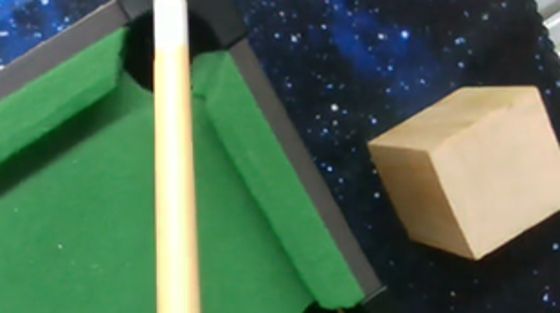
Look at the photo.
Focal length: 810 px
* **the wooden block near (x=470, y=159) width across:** 7.9 centimetres.
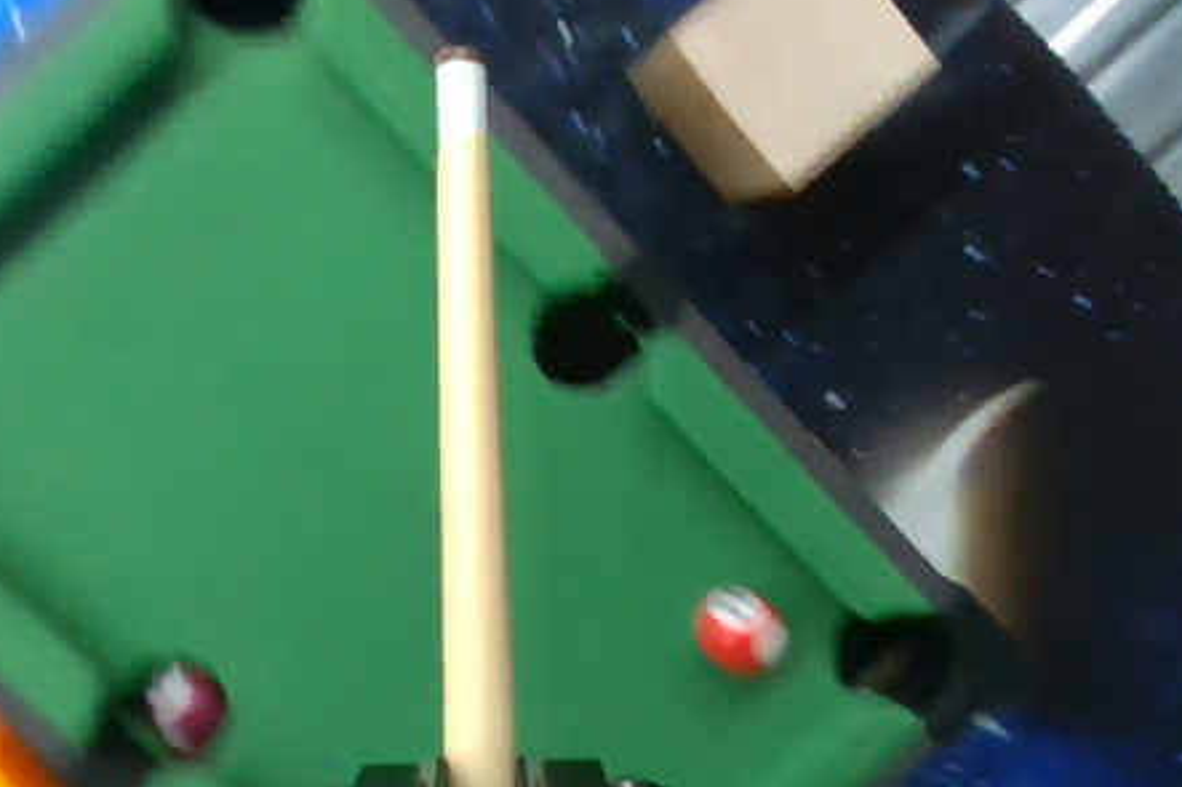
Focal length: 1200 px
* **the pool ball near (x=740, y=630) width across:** 2.9 centimetres.
